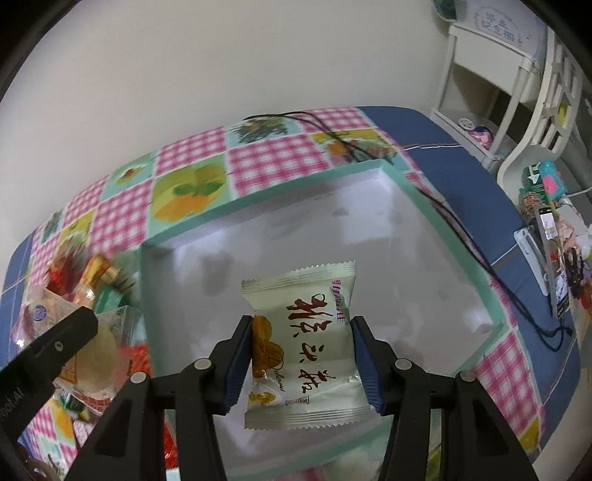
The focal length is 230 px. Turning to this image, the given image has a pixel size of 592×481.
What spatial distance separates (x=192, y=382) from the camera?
0.204 ft

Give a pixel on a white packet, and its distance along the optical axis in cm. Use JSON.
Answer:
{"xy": [303, 347], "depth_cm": 9.9}

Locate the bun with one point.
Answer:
(100, 344)

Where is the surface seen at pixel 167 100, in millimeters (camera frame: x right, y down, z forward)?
(-227, -274, 269)

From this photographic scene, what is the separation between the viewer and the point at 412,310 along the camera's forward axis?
0.188 metres

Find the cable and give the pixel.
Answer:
(481,255)

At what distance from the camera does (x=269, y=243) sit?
0.737 ft

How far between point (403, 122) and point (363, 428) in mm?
496

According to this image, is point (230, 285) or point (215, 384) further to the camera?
point (230, 285)

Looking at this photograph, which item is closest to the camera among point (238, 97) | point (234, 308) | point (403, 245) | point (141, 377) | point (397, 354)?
point (141, 377)

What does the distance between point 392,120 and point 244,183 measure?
330mm

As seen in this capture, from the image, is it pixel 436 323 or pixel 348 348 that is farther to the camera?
pixel 436 323

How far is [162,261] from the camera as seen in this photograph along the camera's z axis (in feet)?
0.711

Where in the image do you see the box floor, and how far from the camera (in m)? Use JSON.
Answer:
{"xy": [407, 259], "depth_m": 0.213}

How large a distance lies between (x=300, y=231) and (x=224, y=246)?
79 millimetres

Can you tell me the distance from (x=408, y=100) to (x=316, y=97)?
242mm

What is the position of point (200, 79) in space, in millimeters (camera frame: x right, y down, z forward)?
(-166, -303, 265)

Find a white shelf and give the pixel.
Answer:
(518,92)

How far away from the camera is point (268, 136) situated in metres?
0.317

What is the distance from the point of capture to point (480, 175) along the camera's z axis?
29.6cm

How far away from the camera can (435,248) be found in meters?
0.217

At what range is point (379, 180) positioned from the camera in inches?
10.38
